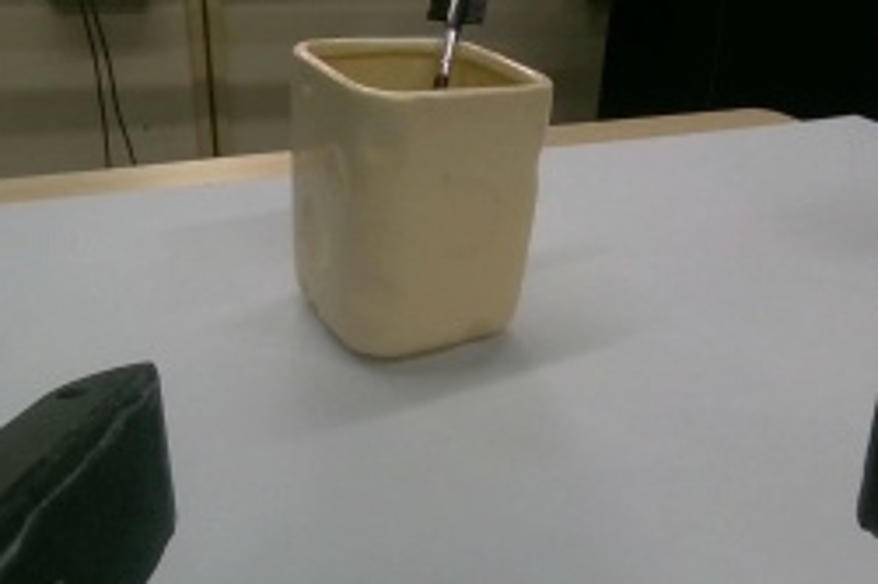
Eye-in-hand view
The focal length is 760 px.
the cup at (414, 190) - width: 9.4 cm
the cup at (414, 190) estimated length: 13.3 cm
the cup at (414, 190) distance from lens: 26.3 cm
